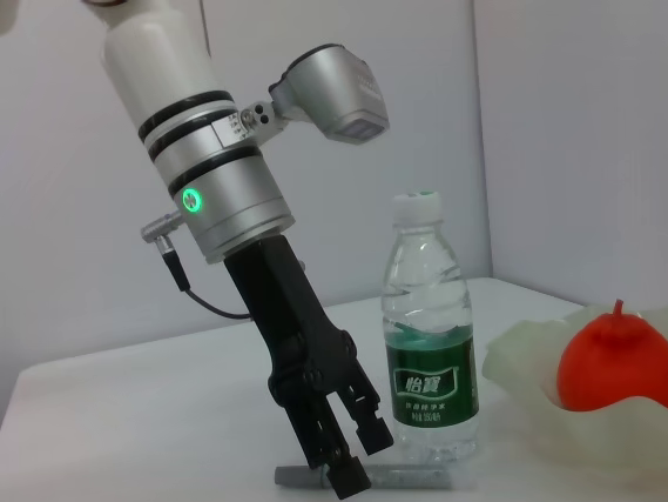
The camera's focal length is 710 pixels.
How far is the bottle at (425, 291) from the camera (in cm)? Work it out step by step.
Actual size ≈ 17.8 cm
Opposite edges: (417, 193), (439, 462)
Size in pixels = √((439 − 417)² + (462 − 193)²) = 270 px
Distance from the camera = focal length × actual size / size in pixels = 710 × 17.8 / 270 = 46.8 cm
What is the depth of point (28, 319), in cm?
80.9
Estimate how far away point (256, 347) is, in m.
0.786
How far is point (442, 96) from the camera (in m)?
0.935
